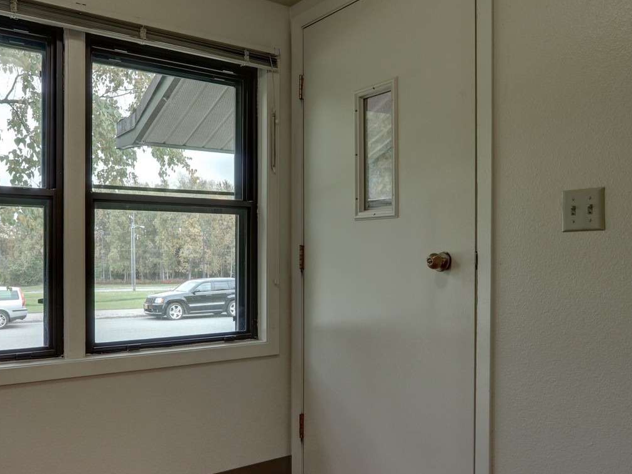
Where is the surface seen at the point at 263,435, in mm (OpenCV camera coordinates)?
(-261, 962, 2816)

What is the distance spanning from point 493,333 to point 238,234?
1.32 meters

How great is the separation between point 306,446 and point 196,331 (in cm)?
78

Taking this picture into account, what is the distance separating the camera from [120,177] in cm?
248

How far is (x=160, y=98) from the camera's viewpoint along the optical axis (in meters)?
2.63

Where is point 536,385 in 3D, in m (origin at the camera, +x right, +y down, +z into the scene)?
(0.69, 0.47, 1.90)

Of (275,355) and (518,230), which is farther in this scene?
(275,355)

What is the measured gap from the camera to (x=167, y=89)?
2.65 m

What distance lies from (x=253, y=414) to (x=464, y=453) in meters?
1.07

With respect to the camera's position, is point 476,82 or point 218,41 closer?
point 476,82

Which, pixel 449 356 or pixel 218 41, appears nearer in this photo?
pixel 449 356

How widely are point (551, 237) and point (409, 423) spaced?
36.3 inches

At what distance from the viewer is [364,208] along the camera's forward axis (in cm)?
256

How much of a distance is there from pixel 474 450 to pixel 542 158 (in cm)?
101

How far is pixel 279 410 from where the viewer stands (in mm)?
2874

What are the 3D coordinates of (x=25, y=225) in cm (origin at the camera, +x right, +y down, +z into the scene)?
(-114, -5, 224)

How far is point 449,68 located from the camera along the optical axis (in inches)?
86.2

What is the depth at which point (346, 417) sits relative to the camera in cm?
262

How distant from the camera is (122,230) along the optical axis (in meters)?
2.49

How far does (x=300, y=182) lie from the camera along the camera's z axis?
114 inches

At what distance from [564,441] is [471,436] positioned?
0.34m
